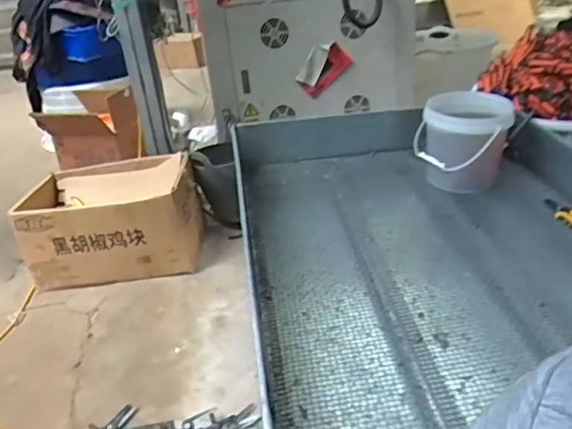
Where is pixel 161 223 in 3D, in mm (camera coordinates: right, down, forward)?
(-333, 23, 1480)

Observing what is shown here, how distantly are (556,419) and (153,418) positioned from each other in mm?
1085

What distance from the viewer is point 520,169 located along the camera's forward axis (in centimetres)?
145.1

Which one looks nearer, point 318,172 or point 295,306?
point 295,306

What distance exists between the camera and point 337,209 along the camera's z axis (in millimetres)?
1424

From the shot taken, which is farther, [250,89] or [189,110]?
[189,110]

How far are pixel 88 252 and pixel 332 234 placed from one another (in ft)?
2.293

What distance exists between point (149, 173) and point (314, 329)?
0.917 m

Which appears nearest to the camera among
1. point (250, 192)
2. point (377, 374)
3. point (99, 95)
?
point (377, 374)

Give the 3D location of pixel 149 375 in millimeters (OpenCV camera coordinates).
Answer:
(-311, 366, 1260)

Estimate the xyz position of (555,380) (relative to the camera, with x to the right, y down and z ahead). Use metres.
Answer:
(0.102, 0.063, 0.208)

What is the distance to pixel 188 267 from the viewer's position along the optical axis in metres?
1.544

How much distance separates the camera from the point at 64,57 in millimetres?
2555

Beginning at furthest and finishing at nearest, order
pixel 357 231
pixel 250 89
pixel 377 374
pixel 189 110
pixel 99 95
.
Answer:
pixel 189 110 > pixel 99 95 > pixel 250 89 > pixel 357 231 > pixel 377 374

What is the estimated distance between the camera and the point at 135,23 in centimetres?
166.2

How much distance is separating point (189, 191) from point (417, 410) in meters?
0.988

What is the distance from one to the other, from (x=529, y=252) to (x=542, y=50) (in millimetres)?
870

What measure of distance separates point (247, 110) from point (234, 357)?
102.3 centimetres

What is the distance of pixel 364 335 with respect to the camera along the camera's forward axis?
1.046 meters

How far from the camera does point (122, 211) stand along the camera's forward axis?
4.826 feet

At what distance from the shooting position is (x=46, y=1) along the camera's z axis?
8.199 ft

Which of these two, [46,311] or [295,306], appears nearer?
[295,306]

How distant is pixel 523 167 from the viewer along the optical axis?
1456 mm
